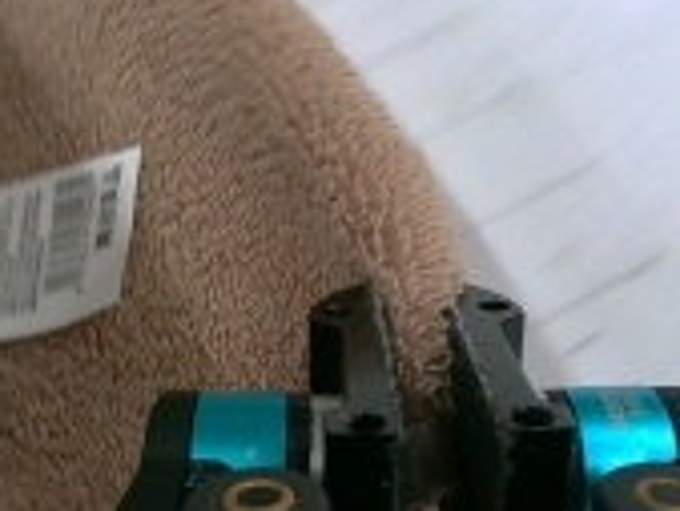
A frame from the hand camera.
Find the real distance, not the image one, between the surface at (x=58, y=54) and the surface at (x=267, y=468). 10.8 cm
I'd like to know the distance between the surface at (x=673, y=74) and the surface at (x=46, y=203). 10.7 cm
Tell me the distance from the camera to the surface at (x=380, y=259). 11.3 cm
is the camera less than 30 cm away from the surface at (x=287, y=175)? yep
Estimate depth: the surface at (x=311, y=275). 12.0 cm
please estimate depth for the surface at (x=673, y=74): 15.0 cm
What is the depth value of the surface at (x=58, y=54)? 16.0 cm
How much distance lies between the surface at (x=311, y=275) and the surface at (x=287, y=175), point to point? 1.6 cm
